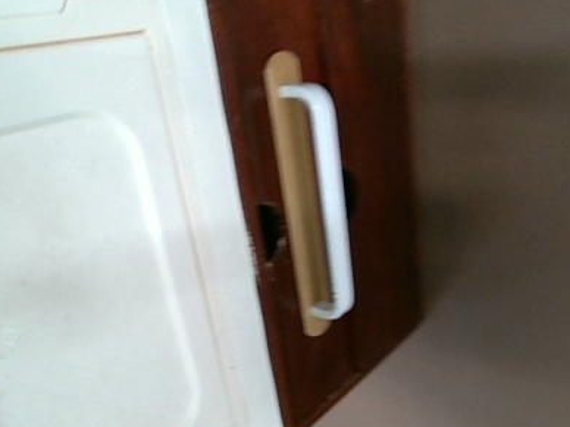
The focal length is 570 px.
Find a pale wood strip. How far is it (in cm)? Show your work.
Pixel: (293, 195)
Endpoints: (279, 53), (321, 333)
Size in pixels = √((321 - 279)² + (333 - 53)²) = 283 px
Physical size ≈ 20.9 cm
Distance from the camera = focal length · physical size / size in pixels = 570 · 20.9 / 283 = 42.1 cm
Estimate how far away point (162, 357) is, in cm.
33.4
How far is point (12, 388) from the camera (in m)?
0.266
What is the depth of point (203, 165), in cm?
33.3
